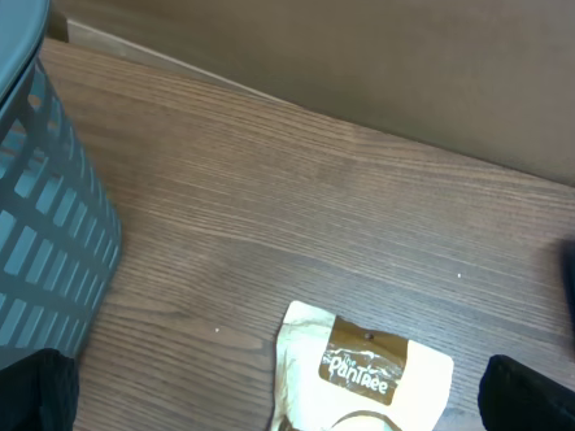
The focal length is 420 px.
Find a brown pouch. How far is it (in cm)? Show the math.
Location: (364, 381)
Endpoints: (275, 379), (445, 403)
Size in the image = sqrt((445 - 275)^2 + (403 - 379)^2) = 172 px
True size: about 14.8 cm
Distance = focal length * true size / size in the image = 420 * 14.8 / 172 = 36.1 cm
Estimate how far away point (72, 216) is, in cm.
26.7
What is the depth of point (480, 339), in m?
0.393
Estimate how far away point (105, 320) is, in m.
0.395
